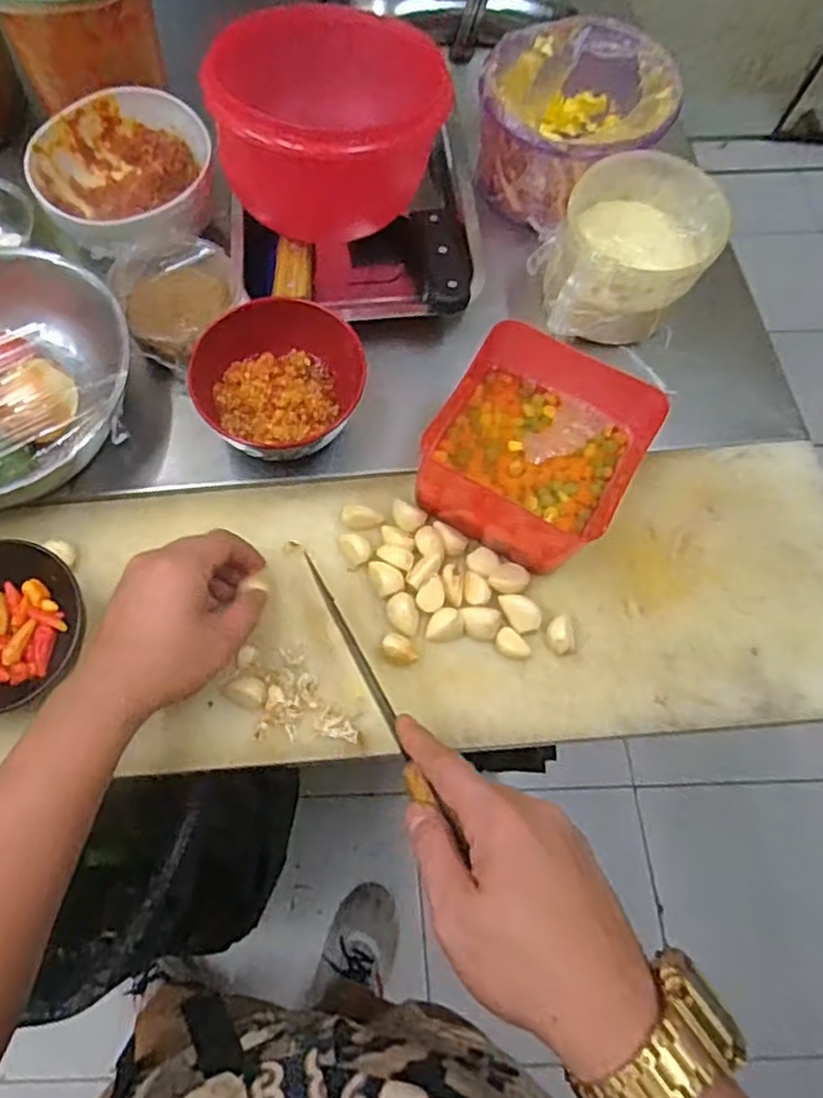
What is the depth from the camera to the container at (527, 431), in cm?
49.3
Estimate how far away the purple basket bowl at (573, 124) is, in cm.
60.8
